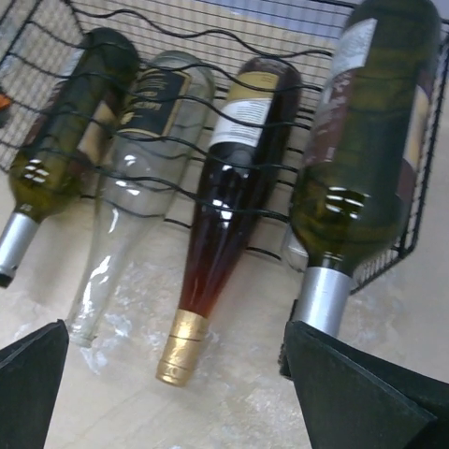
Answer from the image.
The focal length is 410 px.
Operator: Sweeping the green wine bottle at <354, 182> closer to the gold cap at <190, 325>: fingers go on which side of the green wine bottle at <354, 182>, left or right, in the camera view?
Robot: Right.
Operator: From the camera's view, can you rule out the green wine bottle at <354, 182> being to the right of the gold cap at <190, 325>?
Robot: No.
